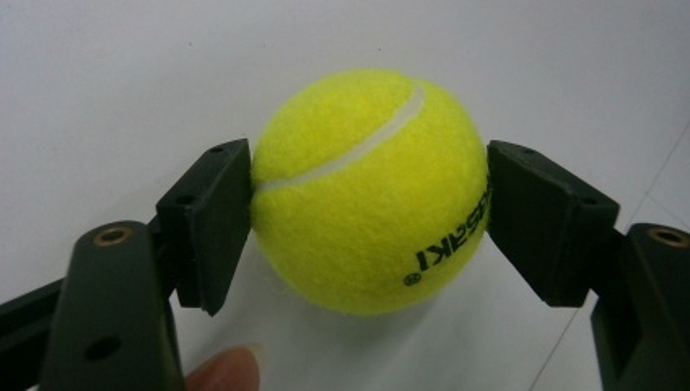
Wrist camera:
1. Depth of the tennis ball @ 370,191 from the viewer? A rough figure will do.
Looks like 7 cm.
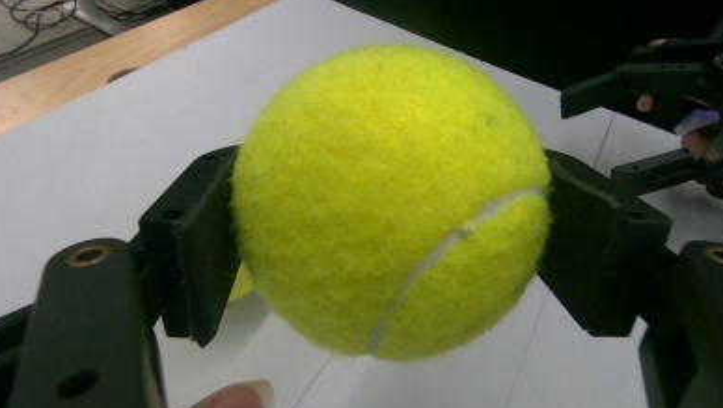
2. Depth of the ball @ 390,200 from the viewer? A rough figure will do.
Looks like 5 cm.
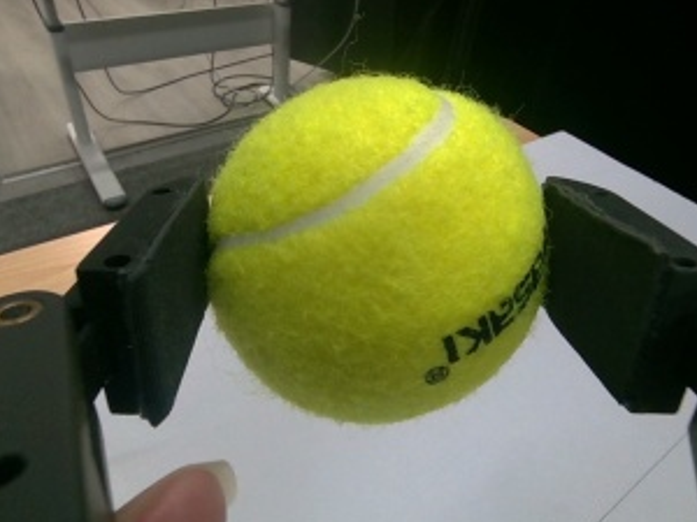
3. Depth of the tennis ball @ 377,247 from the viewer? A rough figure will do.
Looks like 7 cm.
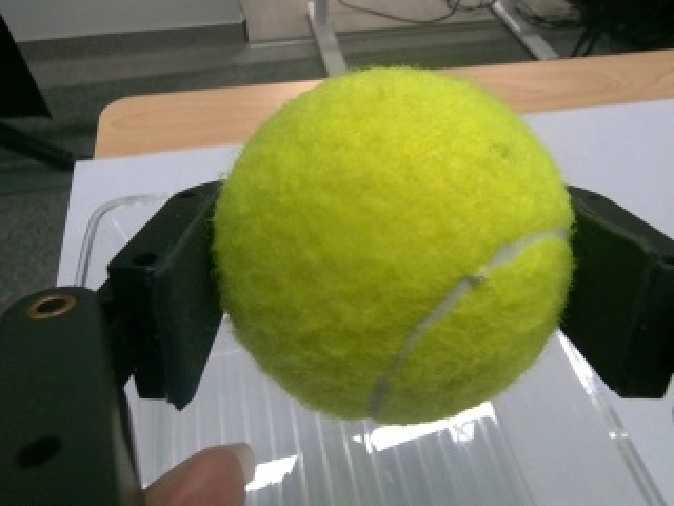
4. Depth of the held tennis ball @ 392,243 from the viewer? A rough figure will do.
Looks like 5 cm.
